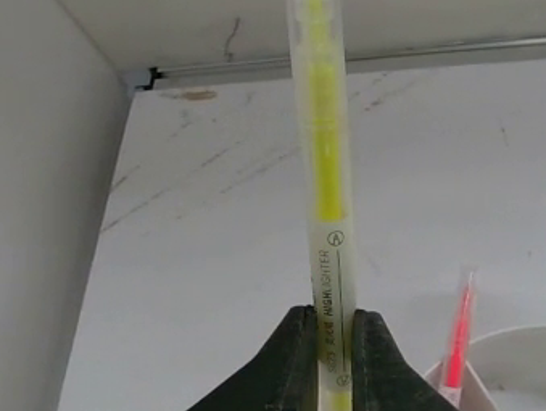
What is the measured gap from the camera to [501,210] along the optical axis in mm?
400

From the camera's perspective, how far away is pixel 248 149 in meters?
0.484

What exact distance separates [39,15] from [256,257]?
0.805 feet

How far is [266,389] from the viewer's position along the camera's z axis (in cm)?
9.4

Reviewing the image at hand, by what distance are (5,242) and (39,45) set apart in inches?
5.92

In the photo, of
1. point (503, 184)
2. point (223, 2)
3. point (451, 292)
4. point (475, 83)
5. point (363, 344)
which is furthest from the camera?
point (223, 2)

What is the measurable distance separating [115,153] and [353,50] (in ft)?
0.697

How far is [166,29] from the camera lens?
0.534 m

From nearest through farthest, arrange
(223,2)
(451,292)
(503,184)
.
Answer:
(451,292) → (503,184) → (223,2)

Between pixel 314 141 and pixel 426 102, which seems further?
pixel 426 102

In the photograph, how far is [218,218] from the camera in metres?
0.460

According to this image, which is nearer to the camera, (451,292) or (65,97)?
(451,292)

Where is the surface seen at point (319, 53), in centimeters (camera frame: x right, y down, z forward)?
(0.8, -2.7, 11.3)

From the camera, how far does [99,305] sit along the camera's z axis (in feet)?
1.478

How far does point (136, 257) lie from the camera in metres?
0.463

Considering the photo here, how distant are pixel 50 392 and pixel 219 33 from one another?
299 mm

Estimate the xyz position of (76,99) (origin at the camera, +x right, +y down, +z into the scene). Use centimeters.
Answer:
(-15.3, -8.3, 53.3)

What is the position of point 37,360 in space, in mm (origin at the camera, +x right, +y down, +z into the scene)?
(-161, 107, 453)

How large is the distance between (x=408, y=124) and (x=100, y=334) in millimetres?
259

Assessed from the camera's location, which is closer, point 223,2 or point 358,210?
point 358,210

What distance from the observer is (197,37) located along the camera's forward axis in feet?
1.766

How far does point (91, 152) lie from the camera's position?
1.771 ft

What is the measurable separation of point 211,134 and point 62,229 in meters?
0.133
